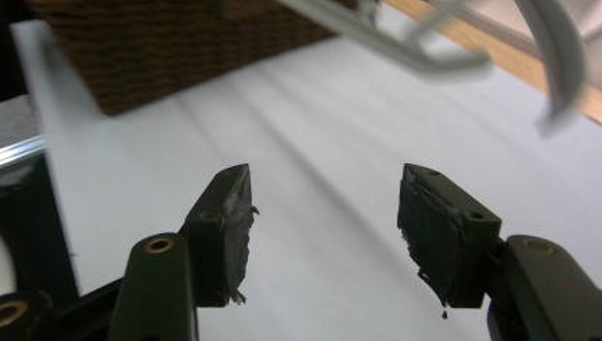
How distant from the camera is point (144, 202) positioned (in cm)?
26.6

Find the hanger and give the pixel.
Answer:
(396, 53)

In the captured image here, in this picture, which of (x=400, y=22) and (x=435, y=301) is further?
(x=400, y=22)

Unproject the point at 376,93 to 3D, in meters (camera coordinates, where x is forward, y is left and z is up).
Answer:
(0.355, -0.086, 0.087)

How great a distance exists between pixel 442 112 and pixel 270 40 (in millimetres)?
214

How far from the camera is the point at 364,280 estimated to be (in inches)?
9.17

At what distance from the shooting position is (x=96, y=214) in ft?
0.848

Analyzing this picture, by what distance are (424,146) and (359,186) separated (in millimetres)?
85

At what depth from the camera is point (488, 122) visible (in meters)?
0.330

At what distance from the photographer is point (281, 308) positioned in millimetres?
220

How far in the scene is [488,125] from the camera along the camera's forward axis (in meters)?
0.327

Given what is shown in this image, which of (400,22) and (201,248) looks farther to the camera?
(400,22)

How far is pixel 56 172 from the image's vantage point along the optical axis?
28.1 cm

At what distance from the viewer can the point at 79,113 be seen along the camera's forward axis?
323 millimetres

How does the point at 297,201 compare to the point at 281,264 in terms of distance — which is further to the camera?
the point at 297,201

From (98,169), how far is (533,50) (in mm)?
572

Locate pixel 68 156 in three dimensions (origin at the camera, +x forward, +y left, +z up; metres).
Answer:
(0.291, 0.221, 0.013)

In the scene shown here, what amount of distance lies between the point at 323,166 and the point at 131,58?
0.209 metres
